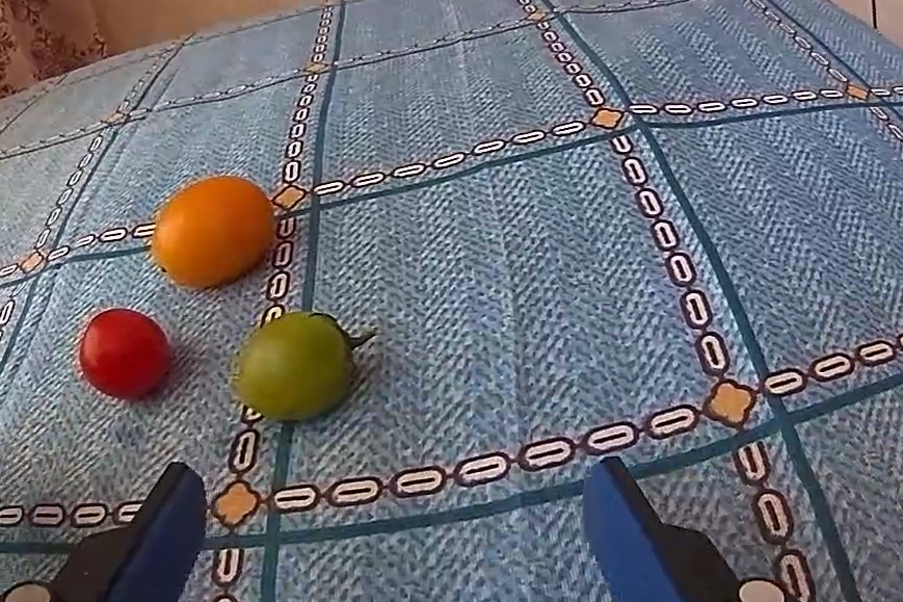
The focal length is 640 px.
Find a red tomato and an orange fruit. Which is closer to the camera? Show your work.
Red tomato: at (126, 349), depth ~ 17.7 cm
Orange fruit: at (212, 232), depth ~ 20.2 cm
Comparison: 17.7 < 20.2
Closer: red tomato
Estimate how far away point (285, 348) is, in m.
0.158
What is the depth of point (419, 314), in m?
0.188
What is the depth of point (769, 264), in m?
0.165
